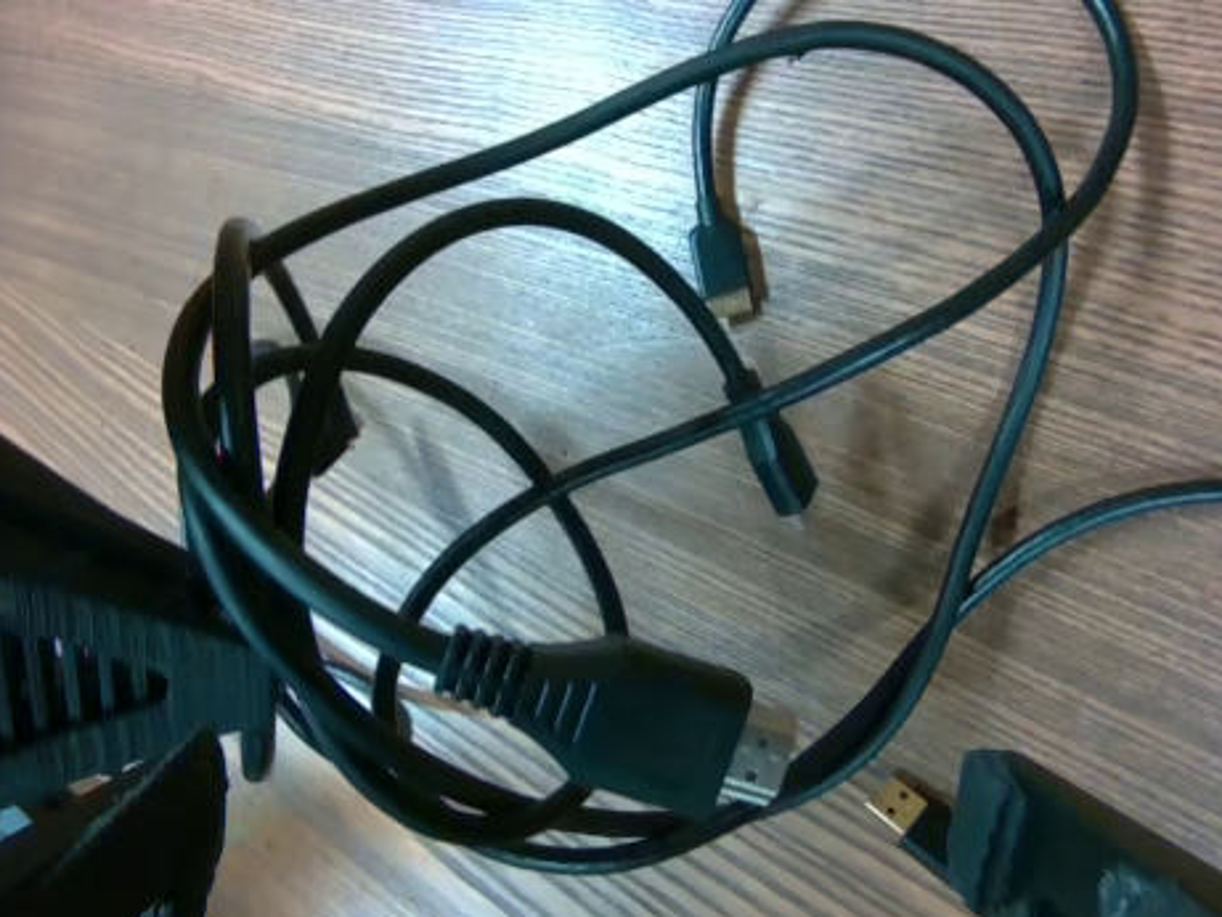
* **the plug at pixel (637, 711) width:** 21 mm
* **physical length of the plug at pixel (637, 711):** 50 mm
* **the plug at pixel (637, 711) distance from viewpoint:** 119 mm
